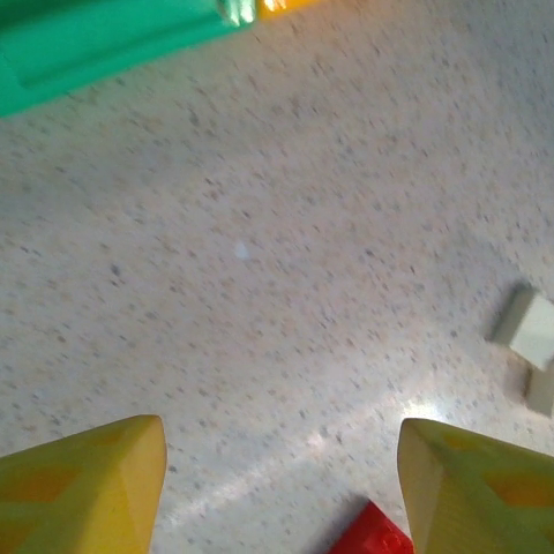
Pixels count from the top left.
Question: What left/right and up/down correction puts the red lego at <373, 533> dead ahead of the jaws? I need it in m.
Answer: right by 0.051; down by 0.161

Question: Along the approach vector, what's the offset from the TCP to the red lego at <373, 533>? I need it in m. Digits only.
Answer: 0.086

